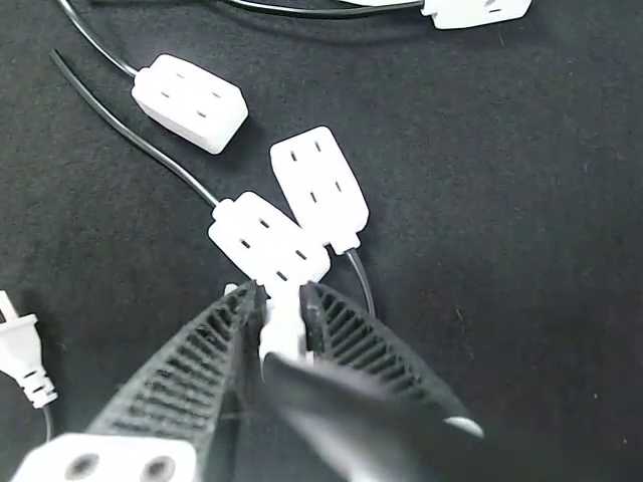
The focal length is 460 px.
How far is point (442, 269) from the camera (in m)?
0.20
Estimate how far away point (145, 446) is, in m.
0.07
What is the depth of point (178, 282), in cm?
20.5
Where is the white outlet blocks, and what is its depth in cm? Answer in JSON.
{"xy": [190, 102], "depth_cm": 20.7}
